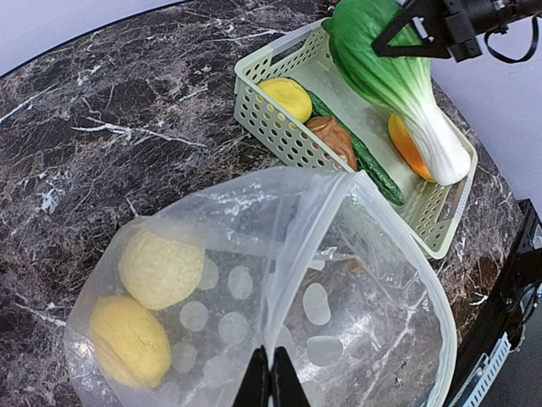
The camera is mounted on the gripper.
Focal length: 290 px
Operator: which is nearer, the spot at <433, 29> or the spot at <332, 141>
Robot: The spot at <433, 29> is nearer the lens.
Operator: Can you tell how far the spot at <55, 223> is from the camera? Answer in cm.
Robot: The spot at <55, 223> sits about 25.4 centimetres away.
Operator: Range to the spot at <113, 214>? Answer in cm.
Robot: Around 27.5 centimetres.
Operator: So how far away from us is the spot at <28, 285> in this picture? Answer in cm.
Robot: I'd say 22.5 centimetres.
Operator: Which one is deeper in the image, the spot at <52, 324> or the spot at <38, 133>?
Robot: The spot at <38, 133>.
